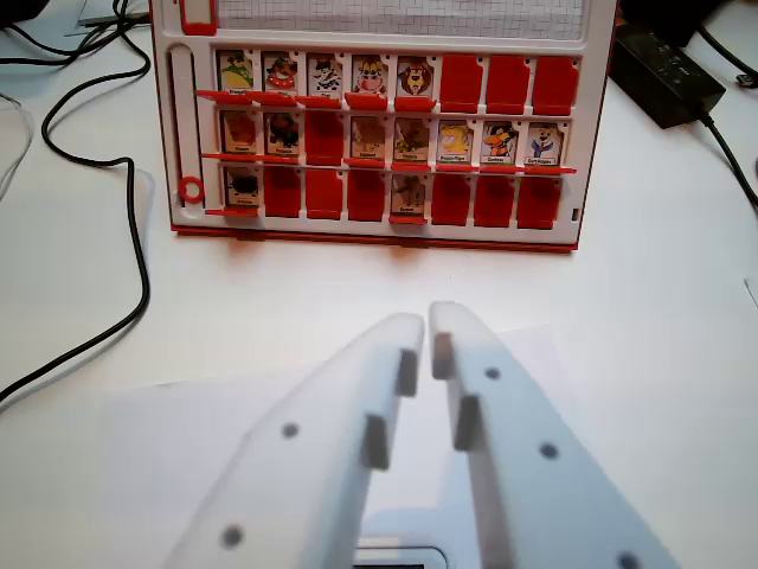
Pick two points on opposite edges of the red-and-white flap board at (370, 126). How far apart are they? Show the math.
Real size ≈ 30.3 cm
Edge pixels: (162, 126), (597, 126)
Apparent size = 597 − 162 = 435 px
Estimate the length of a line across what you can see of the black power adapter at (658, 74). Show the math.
Real size ≈ 6.0 cm
Edge pixels: (636, 101), (680, 50)
Apparent size = √((680 − 636)² + (101 − 50)²) = 67 px
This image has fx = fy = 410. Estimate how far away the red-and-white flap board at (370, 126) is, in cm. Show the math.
Distance from the camera = focal length × real size ÷ apparent size = 410 × 30.3 ÷ 435 = 28.6 cm
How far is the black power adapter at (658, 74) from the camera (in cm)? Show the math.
Distance from the camera = focal length × real size ÷ apparent size = 410 × 6.0 ÷ 67 = 36.7 cm
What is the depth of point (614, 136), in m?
0.38
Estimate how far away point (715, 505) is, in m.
0.23
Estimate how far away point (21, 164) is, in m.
0.36
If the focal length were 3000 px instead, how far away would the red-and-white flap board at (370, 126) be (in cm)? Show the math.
Distance from the camera = focal length × real size ÷ apparent size = 3000 × 30.3 ÷ 435 = 209.0 cm
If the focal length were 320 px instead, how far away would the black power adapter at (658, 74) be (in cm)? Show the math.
Distance from the camera = focal length × real size ÷ apparent size = 320 × 6.0 ÷ 67 = 28.7 cm
